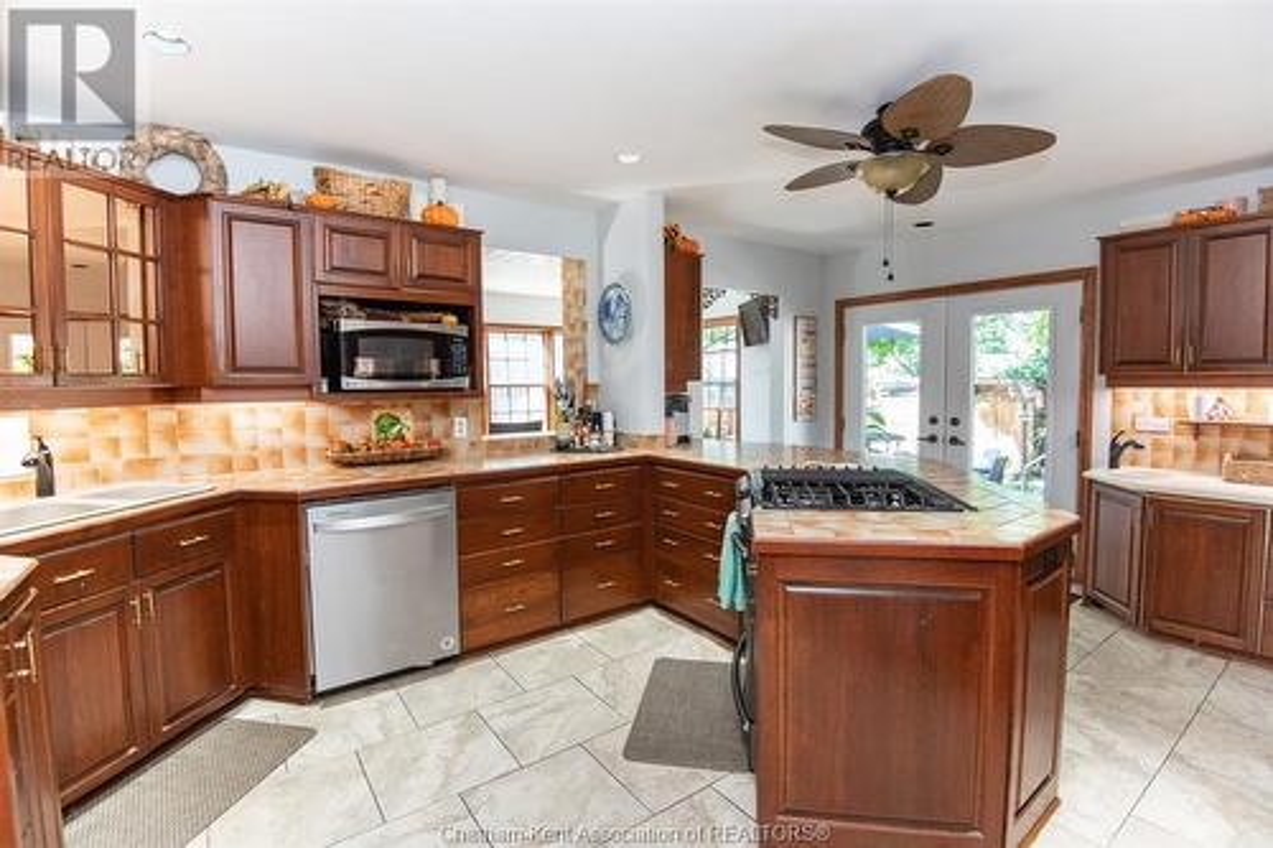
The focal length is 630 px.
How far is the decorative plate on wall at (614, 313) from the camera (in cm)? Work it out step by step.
Opposite edges: (614, 282), (614, 345)
Real size: about 41.2 cm
Size in pixels = 345 - 282 = 63 px
Distance from the camera = focal length * real size / size in pixels = 630 * 41.2 / 63 = 412.0 cm
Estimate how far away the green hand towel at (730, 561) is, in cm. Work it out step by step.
Opposite edges: (734, 510), (734, 612)
Real size: about 35.5 cm
Size in pixels = 612 - 510 = 102 px
Distance from the camera = focal length * real size / size in pixels = 630 * 35.5 / 102 = 219.3 cm
